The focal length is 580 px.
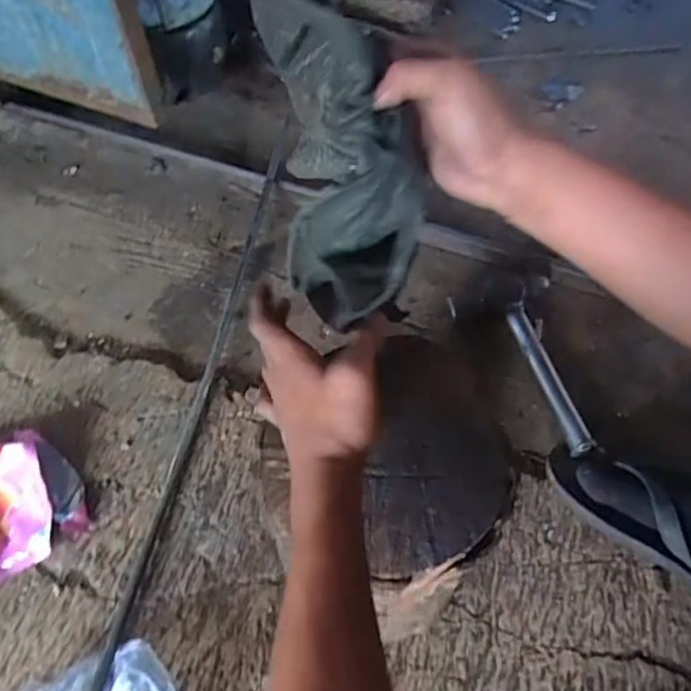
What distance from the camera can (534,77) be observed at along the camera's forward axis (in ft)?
3.396

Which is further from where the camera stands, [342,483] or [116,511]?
[116,511]

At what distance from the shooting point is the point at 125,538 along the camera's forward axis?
615mm

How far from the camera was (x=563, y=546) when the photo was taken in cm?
58.3

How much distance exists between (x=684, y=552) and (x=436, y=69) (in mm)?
485

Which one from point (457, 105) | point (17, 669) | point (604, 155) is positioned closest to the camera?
point (457, 105)

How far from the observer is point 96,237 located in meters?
0.856

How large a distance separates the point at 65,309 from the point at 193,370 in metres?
0.215

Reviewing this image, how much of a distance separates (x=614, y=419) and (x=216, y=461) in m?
0.457

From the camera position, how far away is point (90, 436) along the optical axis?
2.209 ft

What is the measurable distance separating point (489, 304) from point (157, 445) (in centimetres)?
42.8

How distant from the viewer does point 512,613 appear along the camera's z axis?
0.555 m

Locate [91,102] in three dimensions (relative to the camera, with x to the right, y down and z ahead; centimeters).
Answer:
(-39.9, -38.2, 90.5)

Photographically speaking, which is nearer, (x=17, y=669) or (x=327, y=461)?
(x=327, y=461)

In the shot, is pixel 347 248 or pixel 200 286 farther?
pixel 200 286

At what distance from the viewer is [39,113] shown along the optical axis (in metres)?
1.020

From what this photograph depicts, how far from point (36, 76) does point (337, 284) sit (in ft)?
2.603

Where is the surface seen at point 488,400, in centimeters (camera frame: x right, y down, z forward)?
(11.7, 4.4, 47.0)

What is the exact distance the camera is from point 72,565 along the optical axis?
1.978 ft

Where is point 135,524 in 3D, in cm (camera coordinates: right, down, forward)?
(-22.3, 19.0, 62.4)

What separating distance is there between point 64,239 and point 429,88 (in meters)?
0.710

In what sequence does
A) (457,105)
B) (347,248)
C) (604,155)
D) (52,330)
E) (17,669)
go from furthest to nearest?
(604,155) > (52,330) > (17,669) > (347,248) > (457,105)

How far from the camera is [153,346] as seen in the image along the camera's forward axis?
0.754 metres
